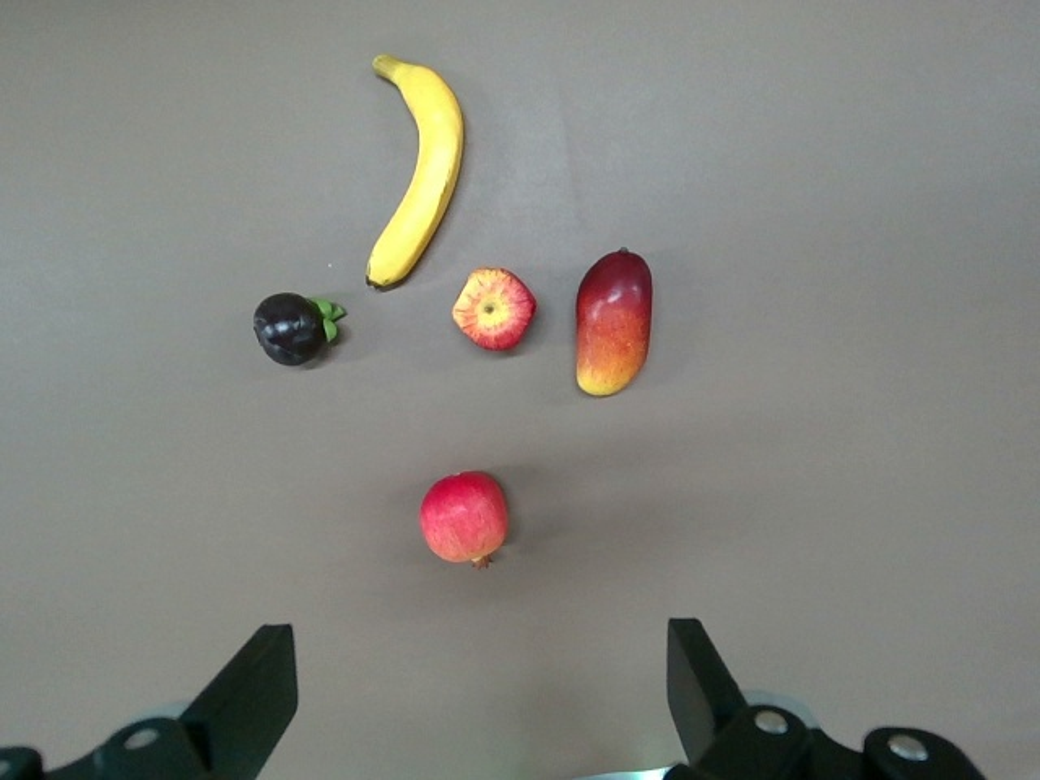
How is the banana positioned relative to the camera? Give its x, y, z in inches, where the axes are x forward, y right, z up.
(20.0, -3.3, 7.2)
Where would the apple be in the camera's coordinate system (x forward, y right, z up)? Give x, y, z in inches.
(19.8, -0.9, 2.7)
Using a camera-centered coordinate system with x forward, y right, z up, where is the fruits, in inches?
(21.0, -2.0, -4.0)
